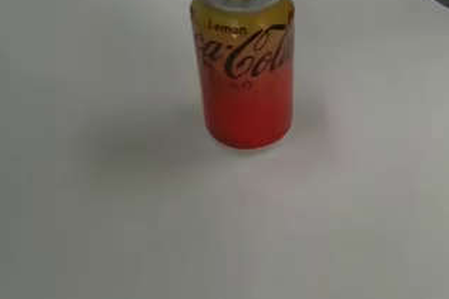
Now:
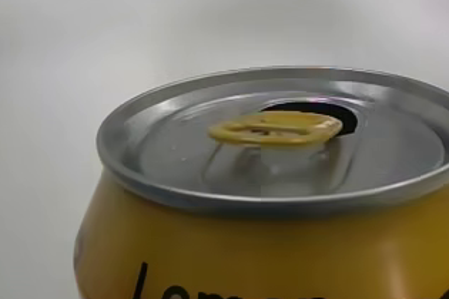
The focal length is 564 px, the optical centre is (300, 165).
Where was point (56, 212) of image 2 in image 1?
out of view
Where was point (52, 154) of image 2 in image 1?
out of view
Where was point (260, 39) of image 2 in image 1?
out of view
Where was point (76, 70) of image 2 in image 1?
out of view
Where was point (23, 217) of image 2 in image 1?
out of view
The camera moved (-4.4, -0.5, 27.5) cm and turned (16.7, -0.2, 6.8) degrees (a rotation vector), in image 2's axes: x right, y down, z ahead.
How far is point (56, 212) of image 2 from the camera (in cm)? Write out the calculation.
Same point in image 1: out of view, so can't triangulate
Depth by eye ≈ 28.4 cm
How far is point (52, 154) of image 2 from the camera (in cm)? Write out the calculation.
Same point in image 1: out of view, so can't triangulate
Depth by eye ≈ 33.3 cm
